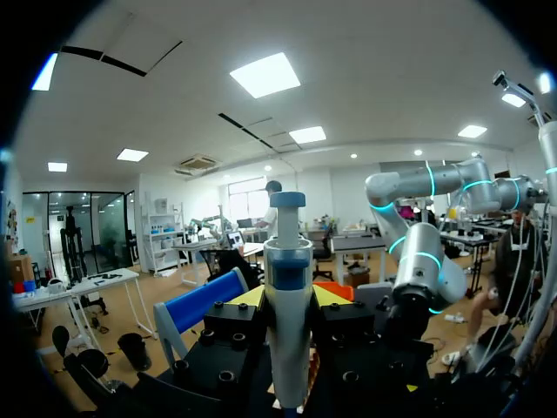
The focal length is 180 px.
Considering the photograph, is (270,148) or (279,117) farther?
(270,148)

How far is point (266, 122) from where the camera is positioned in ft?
8.656

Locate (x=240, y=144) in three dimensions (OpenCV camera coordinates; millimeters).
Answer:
(-920, -1462, 3374)

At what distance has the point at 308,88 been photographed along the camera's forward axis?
1.820 metres

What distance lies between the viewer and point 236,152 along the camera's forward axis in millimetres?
3793

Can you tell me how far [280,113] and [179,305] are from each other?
2.716m

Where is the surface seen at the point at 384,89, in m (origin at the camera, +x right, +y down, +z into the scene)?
(1.236, -1.642, 1.688)

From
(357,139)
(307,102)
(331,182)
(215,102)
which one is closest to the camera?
(215,102)

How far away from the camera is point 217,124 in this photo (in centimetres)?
245.6

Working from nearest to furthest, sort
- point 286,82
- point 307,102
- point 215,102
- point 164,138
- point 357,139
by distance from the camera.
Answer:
point 286,82
point 215,102
point 307,102
point 164,138
point 357,139

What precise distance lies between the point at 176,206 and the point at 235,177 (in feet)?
6.730

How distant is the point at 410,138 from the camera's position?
10.435 feet

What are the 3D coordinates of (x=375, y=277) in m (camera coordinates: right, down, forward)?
(1.484, 0.997, 2.749)

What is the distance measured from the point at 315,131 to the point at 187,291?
3.616 m

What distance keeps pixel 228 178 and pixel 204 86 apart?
4274 mm

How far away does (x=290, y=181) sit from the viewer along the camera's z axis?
5.721 meters

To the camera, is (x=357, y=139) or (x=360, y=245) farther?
(x=357, y=139)

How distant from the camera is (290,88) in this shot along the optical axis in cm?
180.5

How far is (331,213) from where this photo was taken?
17.561ft

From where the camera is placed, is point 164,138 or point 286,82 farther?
point 164,138

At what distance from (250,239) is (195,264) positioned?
2835 millimetres

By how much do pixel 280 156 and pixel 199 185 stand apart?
125.31 inches

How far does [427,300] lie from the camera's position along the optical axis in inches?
8.12
